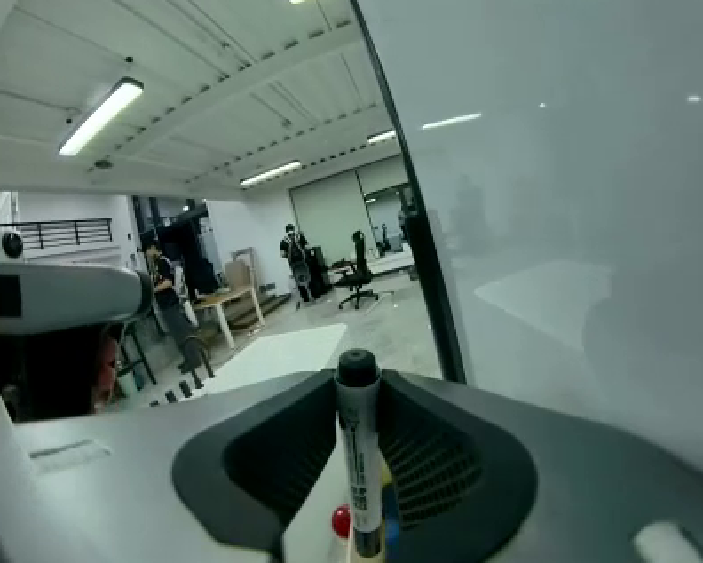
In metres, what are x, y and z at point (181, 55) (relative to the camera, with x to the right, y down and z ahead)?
(-1.450, -1.788, 1.548)

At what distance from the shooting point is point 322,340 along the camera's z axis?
171.6 cm

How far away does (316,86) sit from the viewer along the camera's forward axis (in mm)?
2585

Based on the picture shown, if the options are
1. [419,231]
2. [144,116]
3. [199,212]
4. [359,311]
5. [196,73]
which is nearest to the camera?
[419,231]

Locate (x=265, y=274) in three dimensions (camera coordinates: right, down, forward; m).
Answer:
(-1.574, -0.109, 4.831)

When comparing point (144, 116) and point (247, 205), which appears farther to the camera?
point (247, 205)

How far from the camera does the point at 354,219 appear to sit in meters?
4.363

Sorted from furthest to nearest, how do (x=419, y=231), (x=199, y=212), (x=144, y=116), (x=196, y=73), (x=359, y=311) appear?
(x=199, y=212) > (x=359, y=311) > (x=144, y=116) > (x=196, y=73) > (x=419, y=231)

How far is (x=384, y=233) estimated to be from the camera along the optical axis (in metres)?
4.398

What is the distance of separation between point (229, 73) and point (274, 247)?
2.977 m

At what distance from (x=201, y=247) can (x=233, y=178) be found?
5.311 feet

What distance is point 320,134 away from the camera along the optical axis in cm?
373.0

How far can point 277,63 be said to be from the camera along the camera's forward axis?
1.935 m

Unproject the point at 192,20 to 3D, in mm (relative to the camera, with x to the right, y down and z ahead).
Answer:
(-1198, -1810, 1235)

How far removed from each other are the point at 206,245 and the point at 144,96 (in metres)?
3.239

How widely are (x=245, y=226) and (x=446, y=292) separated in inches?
192.82

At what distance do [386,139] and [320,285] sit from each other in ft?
9.072

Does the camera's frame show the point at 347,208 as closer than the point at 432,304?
No

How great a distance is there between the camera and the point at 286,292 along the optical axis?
16.045ft

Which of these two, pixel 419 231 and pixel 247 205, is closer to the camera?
pixel 419 231

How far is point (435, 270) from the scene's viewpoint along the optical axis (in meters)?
0.208

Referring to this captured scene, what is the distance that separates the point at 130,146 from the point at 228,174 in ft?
5.378

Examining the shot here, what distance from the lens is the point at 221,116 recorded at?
2.621 metres
